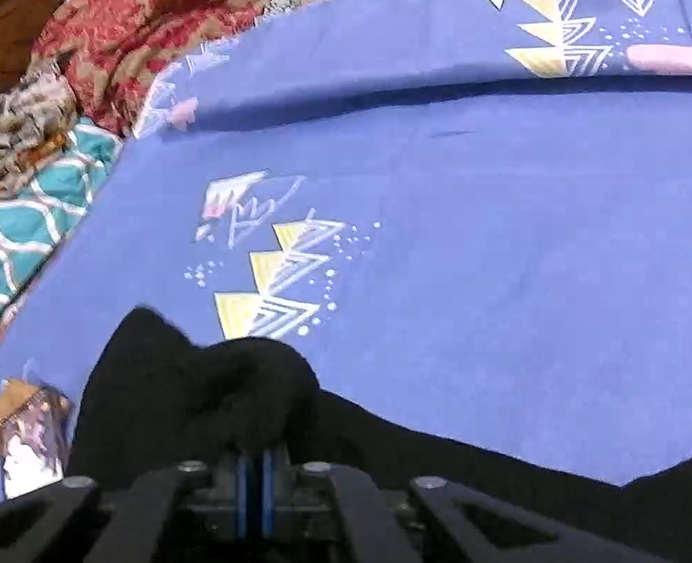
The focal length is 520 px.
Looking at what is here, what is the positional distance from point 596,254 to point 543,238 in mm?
39

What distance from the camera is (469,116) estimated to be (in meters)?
0.454

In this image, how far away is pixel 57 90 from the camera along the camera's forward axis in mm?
784

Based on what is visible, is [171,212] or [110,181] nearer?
[171,212]

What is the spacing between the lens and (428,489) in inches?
3.47

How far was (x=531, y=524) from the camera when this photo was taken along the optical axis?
0.246 feet

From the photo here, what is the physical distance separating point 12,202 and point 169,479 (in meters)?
0.795

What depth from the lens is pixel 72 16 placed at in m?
0.952

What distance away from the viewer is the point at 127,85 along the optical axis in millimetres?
811

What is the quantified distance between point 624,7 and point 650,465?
413 millimetres

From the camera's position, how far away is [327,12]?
2.081 feet

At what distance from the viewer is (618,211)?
0.314 metres

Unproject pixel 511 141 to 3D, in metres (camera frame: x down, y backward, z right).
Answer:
(-0.114, -0.407, 0.138)

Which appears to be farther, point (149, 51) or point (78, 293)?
point (149, 51)

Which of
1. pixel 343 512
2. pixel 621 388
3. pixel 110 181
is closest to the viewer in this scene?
pixel 343 512

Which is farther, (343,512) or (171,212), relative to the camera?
(171,212)

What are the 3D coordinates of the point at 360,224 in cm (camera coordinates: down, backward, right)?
(-4.5, -41.3, 1.2)

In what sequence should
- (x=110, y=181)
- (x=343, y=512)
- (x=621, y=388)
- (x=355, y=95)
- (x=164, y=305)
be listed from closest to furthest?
(x=343, y=512), (x=621, y=388), (x=164, y=305), (x=355, y=95), (x=110, y=181)

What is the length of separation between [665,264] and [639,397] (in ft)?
0.295

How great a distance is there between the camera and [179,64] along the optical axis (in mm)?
786

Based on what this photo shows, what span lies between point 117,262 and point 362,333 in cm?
34.0

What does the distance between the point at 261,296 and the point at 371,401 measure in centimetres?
13.8

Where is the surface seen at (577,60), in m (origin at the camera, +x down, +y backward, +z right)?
(-0.200, -0.416, 0.217)
